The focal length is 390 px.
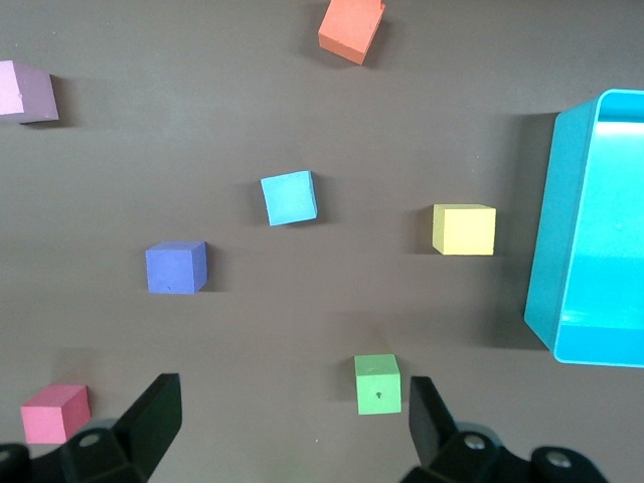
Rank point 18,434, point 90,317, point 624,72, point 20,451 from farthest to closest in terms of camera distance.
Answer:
point 18,434 → point 90,317 → point 624,72 → point 20,451

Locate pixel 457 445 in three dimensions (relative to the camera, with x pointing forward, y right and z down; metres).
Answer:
(0.104, 0.036, 0.055)

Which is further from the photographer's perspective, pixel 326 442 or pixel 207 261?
pixel 326 442

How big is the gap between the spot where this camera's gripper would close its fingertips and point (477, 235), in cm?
39.5

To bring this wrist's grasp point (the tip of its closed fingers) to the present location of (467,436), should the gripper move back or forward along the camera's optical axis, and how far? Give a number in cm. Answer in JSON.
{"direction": "back", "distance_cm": 5.6}

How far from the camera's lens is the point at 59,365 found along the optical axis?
0.609m

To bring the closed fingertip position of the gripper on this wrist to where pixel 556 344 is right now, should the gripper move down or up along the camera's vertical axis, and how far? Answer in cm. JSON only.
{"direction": "down", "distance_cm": 6.7}

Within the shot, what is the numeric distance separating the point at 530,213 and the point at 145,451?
0.557m

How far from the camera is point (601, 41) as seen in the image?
1.639 ft

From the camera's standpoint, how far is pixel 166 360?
602 mm

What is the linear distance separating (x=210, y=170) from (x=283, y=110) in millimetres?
131

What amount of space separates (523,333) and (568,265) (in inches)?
6.25

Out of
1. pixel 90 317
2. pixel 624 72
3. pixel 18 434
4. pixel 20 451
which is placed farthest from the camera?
pixel 18 434

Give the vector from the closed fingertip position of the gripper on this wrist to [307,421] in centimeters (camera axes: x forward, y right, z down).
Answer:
(45.1, -1.6, 22.3)

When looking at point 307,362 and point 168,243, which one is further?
point 307,362

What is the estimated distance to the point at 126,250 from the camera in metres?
0.570

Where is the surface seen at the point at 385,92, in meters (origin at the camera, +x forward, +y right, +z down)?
(0.518, 0.082, -0.202)

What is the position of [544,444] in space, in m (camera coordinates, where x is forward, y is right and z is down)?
(0.610, 0.349, 0.319)

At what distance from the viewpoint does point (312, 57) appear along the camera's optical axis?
513 millimetres

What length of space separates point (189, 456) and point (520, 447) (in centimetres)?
53.4

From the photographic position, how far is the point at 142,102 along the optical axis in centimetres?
53.0

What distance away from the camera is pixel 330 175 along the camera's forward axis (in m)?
0.542

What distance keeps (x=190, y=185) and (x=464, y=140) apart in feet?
1.261

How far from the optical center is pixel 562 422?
23.69 inches

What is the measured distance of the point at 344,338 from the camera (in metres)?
0.586

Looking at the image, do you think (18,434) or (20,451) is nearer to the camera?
(20,451)

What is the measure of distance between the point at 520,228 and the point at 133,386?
0.634 metres
